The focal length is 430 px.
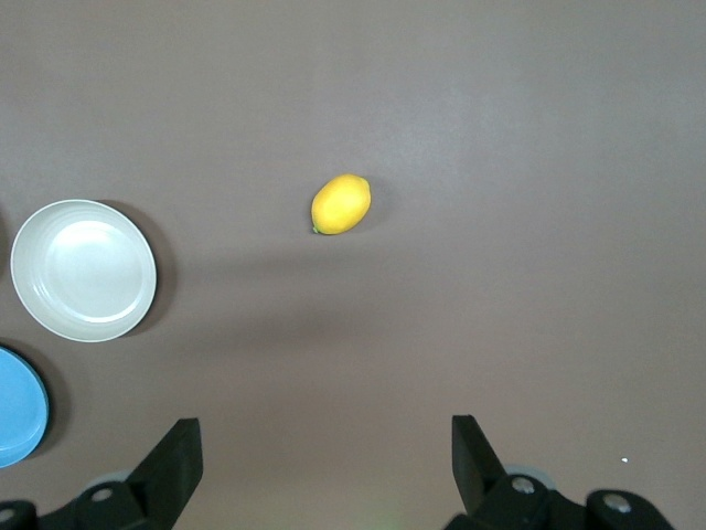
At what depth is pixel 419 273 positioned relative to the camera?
602 millimetres

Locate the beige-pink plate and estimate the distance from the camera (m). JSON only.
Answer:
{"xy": [84, 269], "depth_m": 0.599}

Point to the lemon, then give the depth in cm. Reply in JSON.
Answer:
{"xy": [341, 203], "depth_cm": 52.0}

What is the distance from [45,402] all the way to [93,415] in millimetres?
66

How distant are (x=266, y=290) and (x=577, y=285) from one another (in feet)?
1.45

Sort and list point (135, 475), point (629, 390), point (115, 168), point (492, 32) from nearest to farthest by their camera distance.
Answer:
point (135, 475) → point (492, 32) → point (115, 168) → point (629, 390)

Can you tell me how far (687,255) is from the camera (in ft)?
1.94

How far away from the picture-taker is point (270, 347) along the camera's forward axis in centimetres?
62.3

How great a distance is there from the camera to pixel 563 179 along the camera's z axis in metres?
0.58

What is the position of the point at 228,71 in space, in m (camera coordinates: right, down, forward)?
(-0.167, -0.258, 0.560)

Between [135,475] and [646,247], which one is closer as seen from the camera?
[135,475]

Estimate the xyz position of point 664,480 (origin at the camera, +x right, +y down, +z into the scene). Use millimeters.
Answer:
(474, 328, 650)

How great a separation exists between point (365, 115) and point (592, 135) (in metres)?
0.30

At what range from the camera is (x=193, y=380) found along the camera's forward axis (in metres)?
0.63

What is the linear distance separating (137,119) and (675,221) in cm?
74.9

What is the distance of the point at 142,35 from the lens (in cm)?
55.5

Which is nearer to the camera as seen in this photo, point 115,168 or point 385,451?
point 115,168

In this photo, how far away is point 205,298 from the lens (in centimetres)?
61.2

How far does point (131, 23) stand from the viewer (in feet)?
1.81
